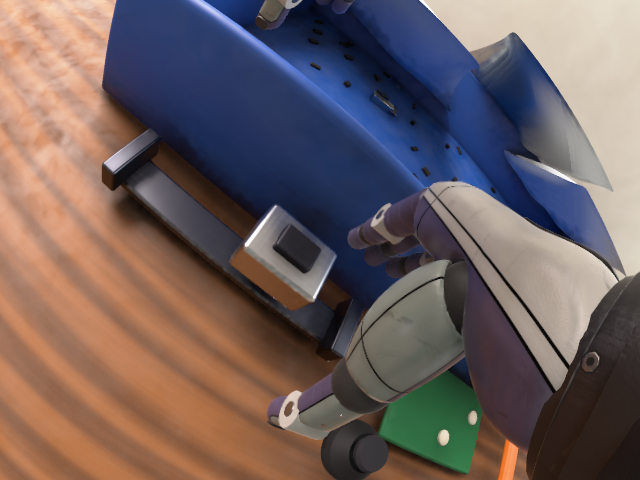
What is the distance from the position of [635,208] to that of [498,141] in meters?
1.119

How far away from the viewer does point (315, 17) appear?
65.2 cm

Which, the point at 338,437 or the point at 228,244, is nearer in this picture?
the point at 338,437

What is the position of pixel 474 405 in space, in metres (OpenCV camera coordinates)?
(0.233, 0.250, 0.408)

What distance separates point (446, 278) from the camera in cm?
8.0

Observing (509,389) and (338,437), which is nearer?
(509,389)

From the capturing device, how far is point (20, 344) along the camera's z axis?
173 mm

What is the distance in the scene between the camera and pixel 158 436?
8.31 inches

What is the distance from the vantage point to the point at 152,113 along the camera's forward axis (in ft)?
0.972

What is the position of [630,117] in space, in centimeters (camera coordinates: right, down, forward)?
(126.6, -50.0, 82.1)

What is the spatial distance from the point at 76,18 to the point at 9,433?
1.724ft

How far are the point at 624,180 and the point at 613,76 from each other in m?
0.494

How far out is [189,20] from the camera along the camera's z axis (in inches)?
8.15

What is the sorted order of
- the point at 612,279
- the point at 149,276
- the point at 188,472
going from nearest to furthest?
the point at 612,279 < the point at 188,472 < the point at 149,276

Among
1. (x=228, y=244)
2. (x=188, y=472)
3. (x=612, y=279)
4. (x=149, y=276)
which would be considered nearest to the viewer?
(x=612, y=279)

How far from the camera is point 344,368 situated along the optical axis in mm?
100

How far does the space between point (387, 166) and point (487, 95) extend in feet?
1.995

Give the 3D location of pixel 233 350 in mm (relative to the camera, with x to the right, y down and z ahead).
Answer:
(-80, 102, 282)

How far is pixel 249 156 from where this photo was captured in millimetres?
289

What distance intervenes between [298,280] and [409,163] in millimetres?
409

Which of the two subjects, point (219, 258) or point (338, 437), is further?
point (219, 258)

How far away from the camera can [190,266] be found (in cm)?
29.2

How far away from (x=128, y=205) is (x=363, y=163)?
0.224 metres
